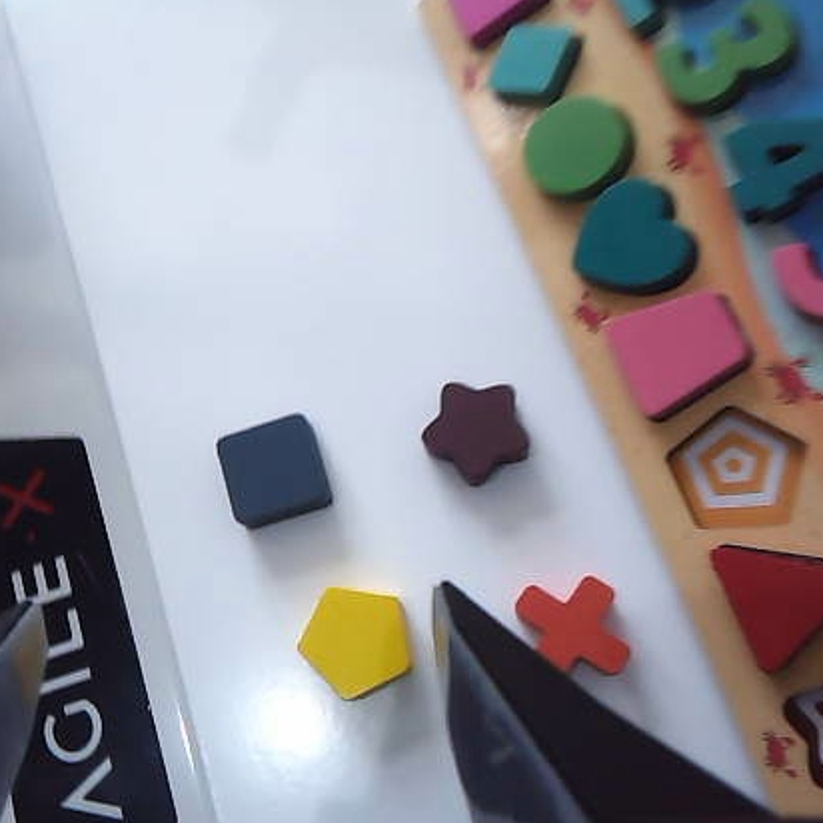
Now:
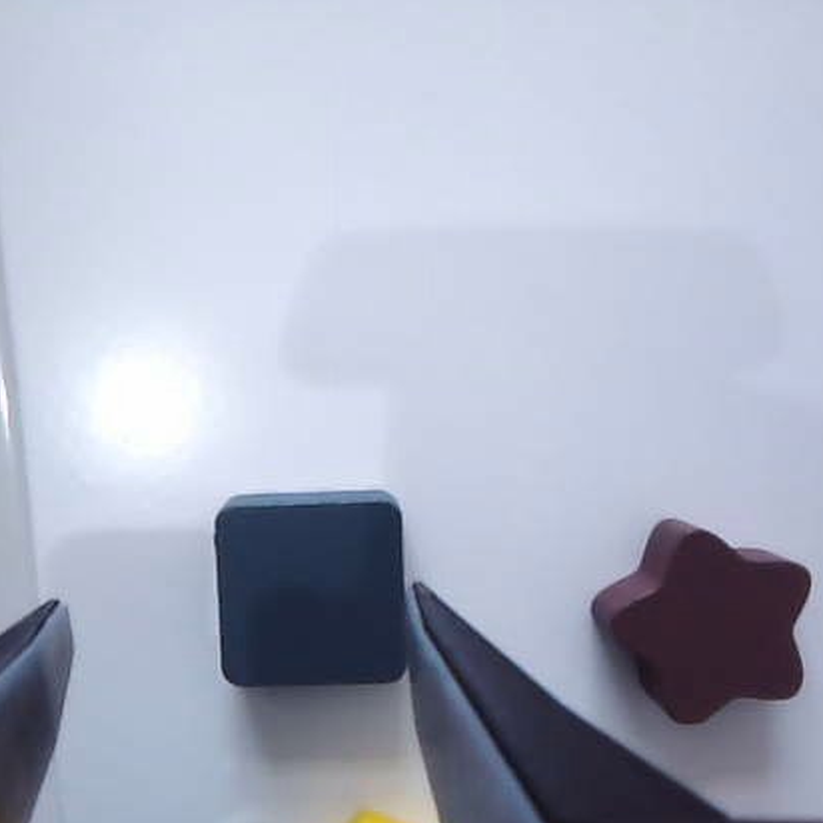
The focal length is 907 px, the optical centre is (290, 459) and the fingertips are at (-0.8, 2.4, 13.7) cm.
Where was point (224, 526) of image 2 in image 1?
[222, 445]
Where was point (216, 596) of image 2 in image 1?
[224, 484]
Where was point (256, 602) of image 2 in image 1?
[245, 477]
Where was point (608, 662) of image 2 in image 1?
[437, 467]
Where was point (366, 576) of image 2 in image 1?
[295, 448]
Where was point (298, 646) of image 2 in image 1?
[269, 491]
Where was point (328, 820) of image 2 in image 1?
[311, 599]
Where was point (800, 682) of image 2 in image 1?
[528, 444]
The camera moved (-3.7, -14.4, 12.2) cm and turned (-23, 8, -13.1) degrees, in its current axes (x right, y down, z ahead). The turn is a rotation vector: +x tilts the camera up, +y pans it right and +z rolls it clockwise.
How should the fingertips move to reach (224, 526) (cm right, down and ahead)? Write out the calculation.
Match in image 1: (222, 445)
Lens distortion: small
Without the rotation = (222, 445) rotated by (23, -8, 13.1) degrees = (130, 22)
Parallax in y = 22 − 526 = -504 px
Pixels from centre = 22 − 459 = -437 px
Depth = (focal length × move down − pixels from centre × move ahead) ÷ parallax = (907 × (-14.4) − (-437) × 12.2) ÷ (-504) = (-13060.8 − (-5331.4)) ÷ (-504) = -7729.4 ÷ (-504) = 15.3 cm
Right of the camera = (x − centre x) × depth ÷ focal length = (224 − 290) × 15.3 ÷ 907 = -1.1 cm
Down from the camera = (y − centre y) × depth ÷ focal length = (526 − 459) × 15.3 ÷ 907 = 1.1 cm
Offset = (right, down, depth) − fingertips = (-1.1, 1.1, 15.3) − (-0.8, 2.4, 13.7) = (-0.3, -1.3, 1.6) cm
Between the fingers? no
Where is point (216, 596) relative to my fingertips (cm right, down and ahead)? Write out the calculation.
Match in image 1: (224, 484)
Lens distortion: small
Without the rotation = (224, 484) rotated by (23, -8, 13.1) degrees = (124, 69)
Parallax in y = 69 − 596 = -527 px
Pixels from centre = 69 − 459 = -390 px
Depth = (focal length × move down − pixels from centre × move ahead) ÷ parallax = (907 × (-14.4) − (-390) × 12.2) ÷ (-527) = (-13060.8 − (-4758)) ÷ (-527) = -8302.8 ÷ (-527) = 15.8 cm
Right of the camera = (x − centre x) × depth ÷ focal length = (216 − 290) × 15.8 ÷ 907 = -1.3 cm
Down from the camera = (y − centre y) × depth ÷ focal length = (596 − 459) × 15.8 ÷ 907 = 2.4 cm
Offset = (right, down, depth) − fingertips = (-1.3, 2.4, 15.8) − (-0.8, 2.4, 13.7) = (-0.5, 0.0, 2.1) cm
Between the fingers? no
